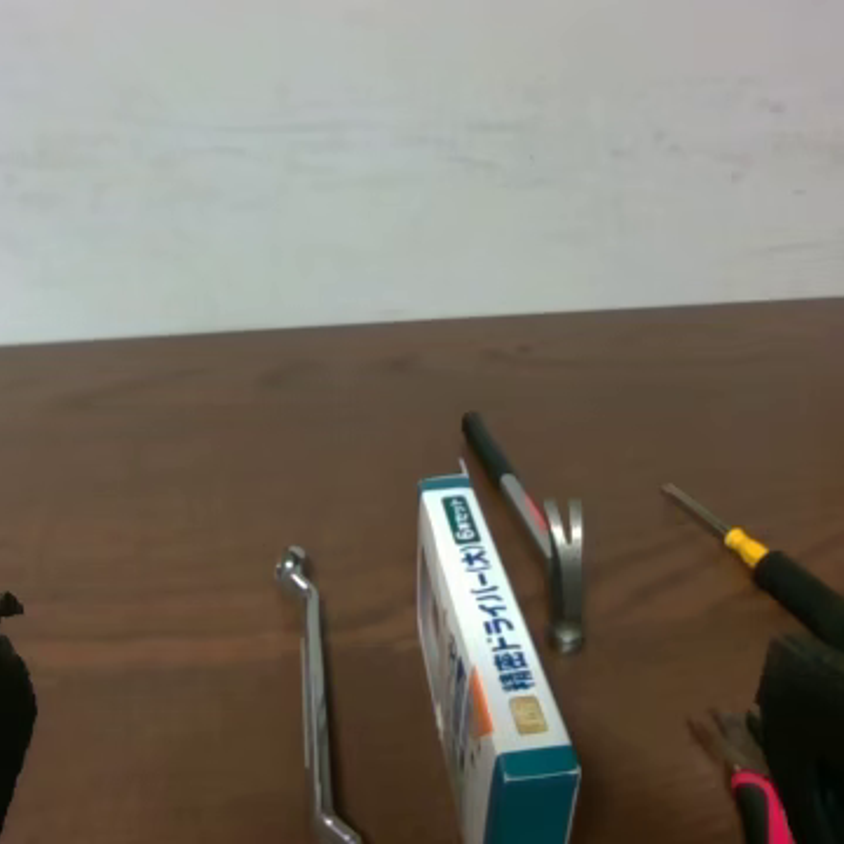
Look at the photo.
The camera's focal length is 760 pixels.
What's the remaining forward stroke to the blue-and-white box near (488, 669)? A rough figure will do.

10cm

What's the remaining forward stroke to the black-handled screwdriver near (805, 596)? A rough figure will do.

20cm

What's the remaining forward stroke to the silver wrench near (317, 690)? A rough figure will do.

16cm

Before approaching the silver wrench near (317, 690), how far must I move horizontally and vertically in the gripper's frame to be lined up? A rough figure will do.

Left by 3cm and down by 15cm

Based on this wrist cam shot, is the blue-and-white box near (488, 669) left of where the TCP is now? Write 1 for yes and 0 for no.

0

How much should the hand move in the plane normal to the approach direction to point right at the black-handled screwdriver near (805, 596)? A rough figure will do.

Right by 18cm and down by 14cm

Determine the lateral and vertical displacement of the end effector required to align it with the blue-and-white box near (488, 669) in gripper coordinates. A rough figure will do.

Right by 3cm and down by 8cm

